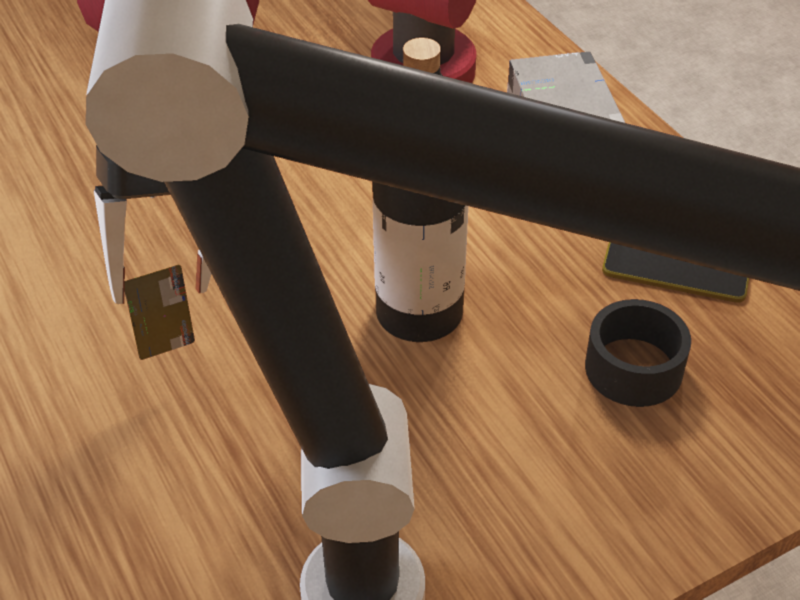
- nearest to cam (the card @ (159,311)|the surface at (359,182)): The card @ (159,311).
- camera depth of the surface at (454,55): 56.6 in.
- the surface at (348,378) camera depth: 29.2 in.
